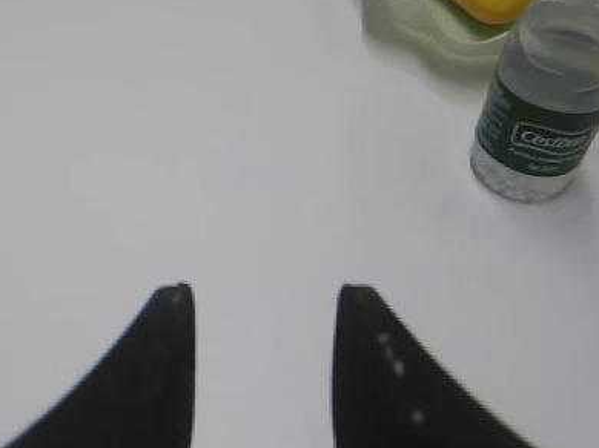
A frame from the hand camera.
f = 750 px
the bottle at pixel x=561, y=62 left or right of hand - Right
forward gripper travel left to the bottle at pixel x=561, y=62 - 27.1 centimeters
